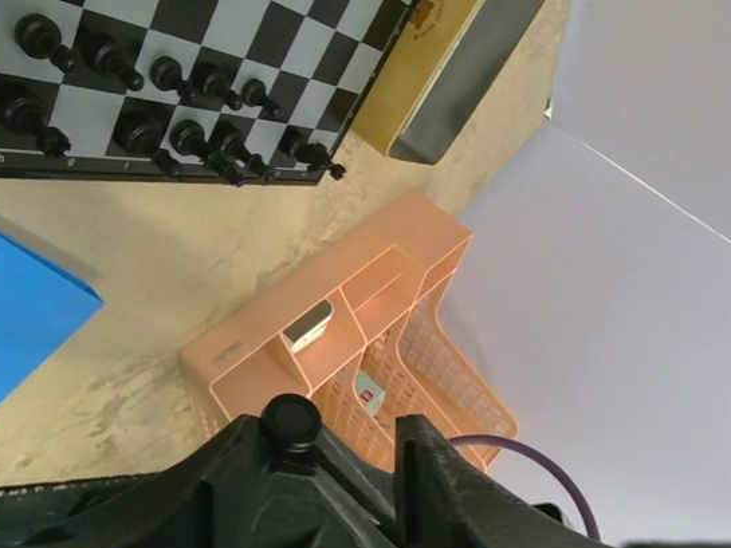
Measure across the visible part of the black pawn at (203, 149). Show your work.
Physical span ≈ 4.3 cm
Endpoints: (174, 127), (243, 179)
Span in pixels = √((243 − 174)² + (179 − 127)²) = 86 px
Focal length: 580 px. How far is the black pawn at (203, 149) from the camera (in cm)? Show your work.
Distance = focal length × physical span ÷ span in pixels = 580 × 4.3 ÷ 86 = 29.0 cm
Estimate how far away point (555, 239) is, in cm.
89.3
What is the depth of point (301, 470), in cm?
14.9
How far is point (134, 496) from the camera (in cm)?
8.8
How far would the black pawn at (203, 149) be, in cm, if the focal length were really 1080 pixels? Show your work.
Distance = focal length × physical span ÷ span in pixels = 1080 × 4.3 ÷ 86 = 54.0 cm
